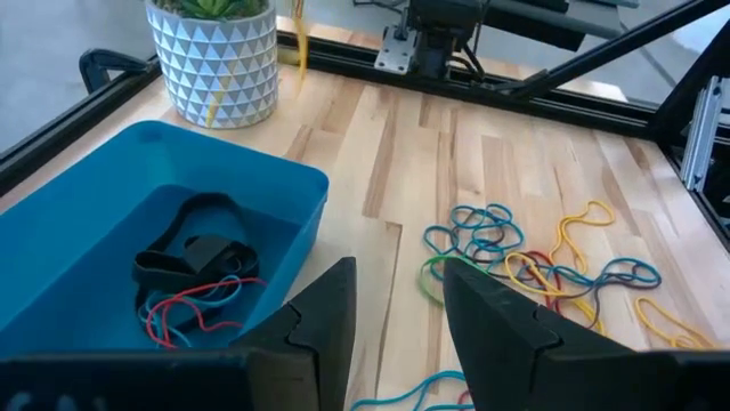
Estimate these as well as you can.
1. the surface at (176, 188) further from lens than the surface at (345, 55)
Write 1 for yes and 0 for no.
0
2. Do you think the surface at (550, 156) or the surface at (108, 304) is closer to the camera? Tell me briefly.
The surface at (108, 304) is the nearer one.
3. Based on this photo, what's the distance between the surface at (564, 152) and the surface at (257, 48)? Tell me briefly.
Straight line: 41.0 cm.
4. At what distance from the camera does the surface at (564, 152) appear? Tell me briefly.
Looks like 50.0 cm.
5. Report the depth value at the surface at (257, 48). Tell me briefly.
I'd say 39.1 cm.
